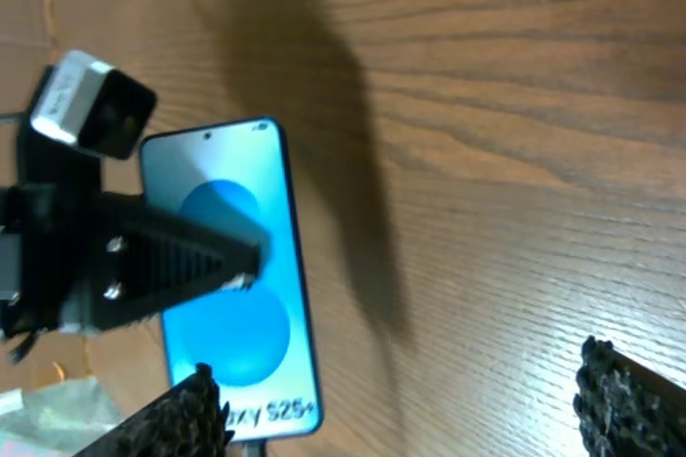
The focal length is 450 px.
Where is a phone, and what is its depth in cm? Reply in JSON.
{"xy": [217, 170], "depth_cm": 21.8}
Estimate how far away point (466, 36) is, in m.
0.196
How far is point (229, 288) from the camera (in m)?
0.211
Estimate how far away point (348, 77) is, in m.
0.251
